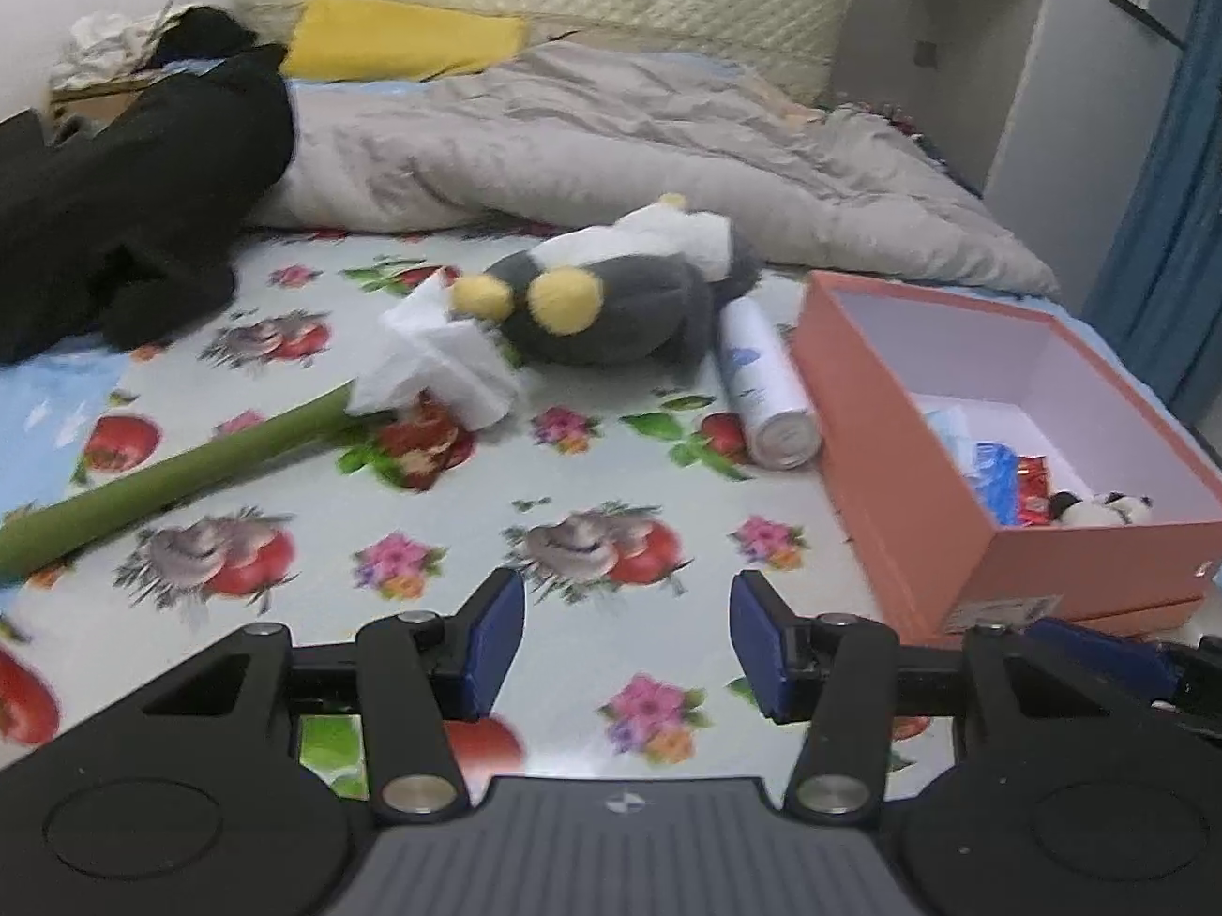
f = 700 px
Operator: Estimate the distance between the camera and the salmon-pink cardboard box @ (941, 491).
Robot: 393 millimetres
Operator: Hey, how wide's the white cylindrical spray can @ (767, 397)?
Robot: 64 millimetres
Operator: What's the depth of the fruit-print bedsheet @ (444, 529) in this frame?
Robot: 444 millimetres
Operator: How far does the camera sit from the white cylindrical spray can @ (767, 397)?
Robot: 548 millimetres
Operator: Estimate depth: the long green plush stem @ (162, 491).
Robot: 392 millimetres
